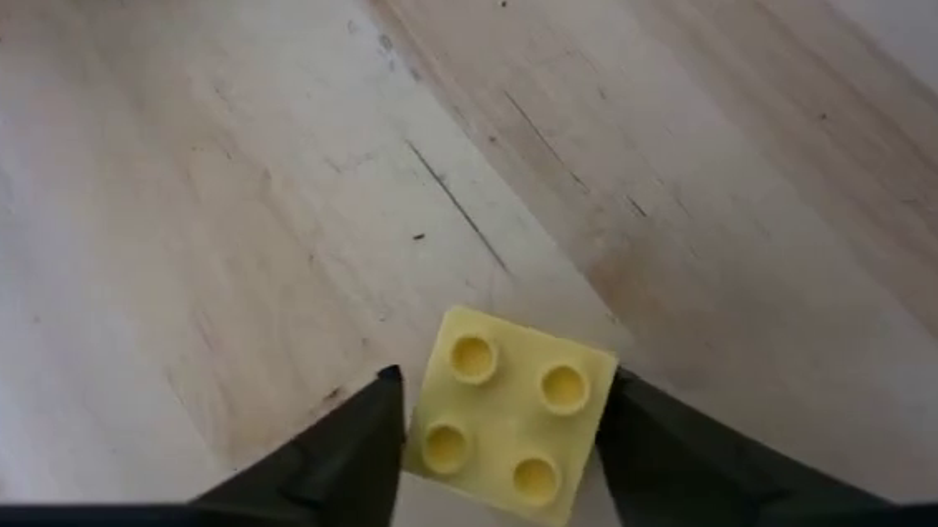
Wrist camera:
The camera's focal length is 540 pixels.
> Give the pixel coordinates of a yellow brick.
511,415
